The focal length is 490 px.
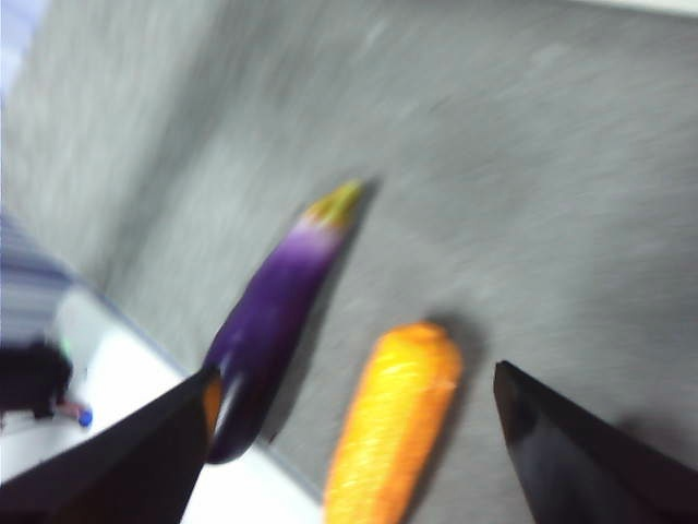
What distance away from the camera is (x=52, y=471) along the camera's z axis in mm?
76

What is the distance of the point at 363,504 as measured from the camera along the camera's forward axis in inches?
9.97

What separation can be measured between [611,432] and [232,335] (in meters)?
0.26

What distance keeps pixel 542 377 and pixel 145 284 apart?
1.078 ft

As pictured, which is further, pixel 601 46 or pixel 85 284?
pixel 85 284

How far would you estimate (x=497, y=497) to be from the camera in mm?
255

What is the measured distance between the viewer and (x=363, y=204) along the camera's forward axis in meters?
0.33

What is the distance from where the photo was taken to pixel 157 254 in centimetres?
42.4

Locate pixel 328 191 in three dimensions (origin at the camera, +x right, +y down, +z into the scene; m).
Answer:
(-0.020, -0.048, 0.343)

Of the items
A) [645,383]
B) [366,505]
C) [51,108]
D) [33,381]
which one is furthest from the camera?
[51,108]

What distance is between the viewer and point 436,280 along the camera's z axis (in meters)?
0.29

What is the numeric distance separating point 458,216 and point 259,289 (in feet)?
0.45

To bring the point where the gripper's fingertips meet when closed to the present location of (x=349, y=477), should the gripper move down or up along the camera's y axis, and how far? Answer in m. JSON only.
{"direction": "down", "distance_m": 0.083}

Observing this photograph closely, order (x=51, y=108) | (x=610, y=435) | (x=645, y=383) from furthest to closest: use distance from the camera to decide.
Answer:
(x=51, y=108)
(x=645, y=383)
(x=610, y=435)

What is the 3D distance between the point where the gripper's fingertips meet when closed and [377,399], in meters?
0.13

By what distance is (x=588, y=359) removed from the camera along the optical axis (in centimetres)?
24.5

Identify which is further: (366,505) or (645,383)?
(366,505)

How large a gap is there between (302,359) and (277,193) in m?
0.12

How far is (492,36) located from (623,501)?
0.29 meters

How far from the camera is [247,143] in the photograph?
1.287 feet

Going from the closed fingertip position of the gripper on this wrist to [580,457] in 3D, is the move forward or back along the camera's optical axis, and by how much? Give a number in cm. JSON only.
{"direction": "back", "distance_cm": 4.1}

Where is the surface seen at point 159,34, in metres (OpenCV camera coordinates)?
(-0.192, -0.220, 0.480)

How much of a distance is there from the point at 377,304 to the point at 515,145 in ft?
0.41

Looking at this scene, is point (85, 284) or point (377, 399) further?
point (85, 284)

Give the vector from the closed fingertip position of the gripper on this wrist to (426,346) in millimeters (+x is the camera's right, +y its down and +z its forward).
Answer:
(35, 15, 130)

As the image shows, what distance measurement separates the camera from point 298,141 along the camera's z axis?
36.5 centimetres

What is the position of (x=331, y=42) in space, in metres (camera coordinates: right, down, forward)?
(-0.020, -0.162, 0.367)
